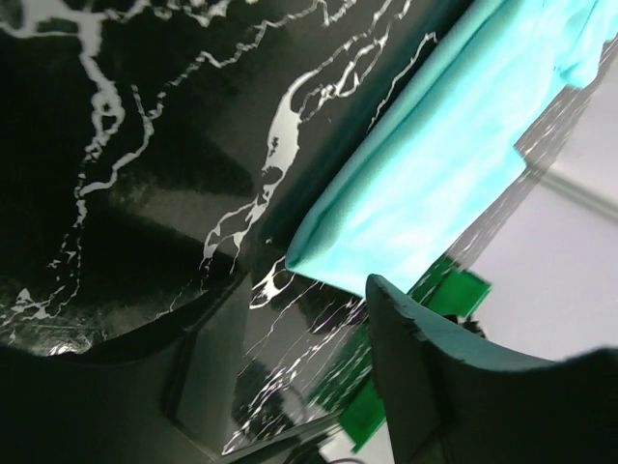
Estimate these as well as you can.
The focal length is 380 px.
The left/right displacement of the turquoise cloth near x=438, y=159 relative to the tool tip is 0.07 m right.
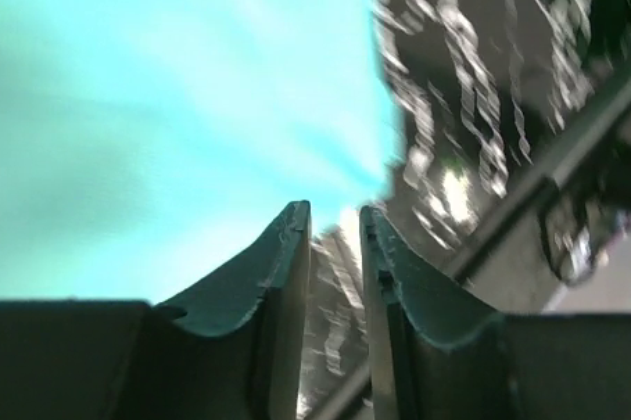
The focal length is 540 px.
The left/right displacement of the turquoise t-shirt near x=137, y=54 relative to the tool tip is 0.07 m left.
